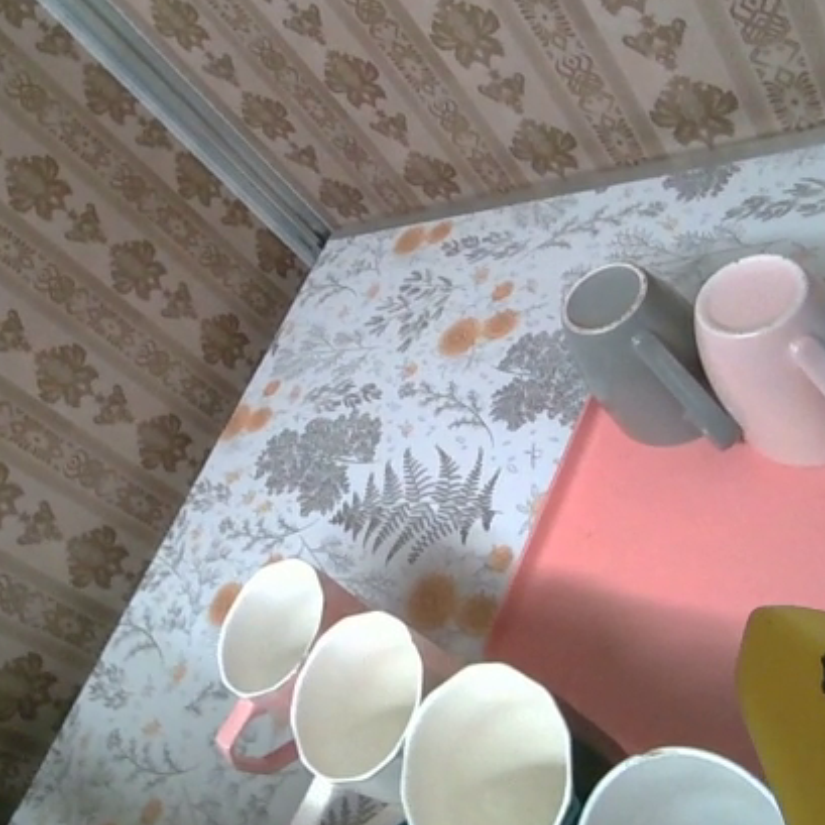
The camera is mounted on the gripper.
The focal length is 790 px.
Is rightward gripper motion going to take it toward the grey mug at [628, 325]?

yes

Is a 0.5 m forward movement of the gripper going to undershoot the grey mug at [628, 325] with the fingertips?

no

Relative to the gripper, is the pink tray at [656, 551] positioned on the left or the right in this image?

right

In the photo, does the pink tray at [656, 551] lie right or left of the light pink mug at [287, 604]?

right

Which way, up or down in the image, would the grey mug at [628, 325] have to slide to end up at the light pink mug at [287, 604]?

down

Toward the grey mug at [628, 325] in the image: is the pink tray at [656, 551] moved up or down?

up

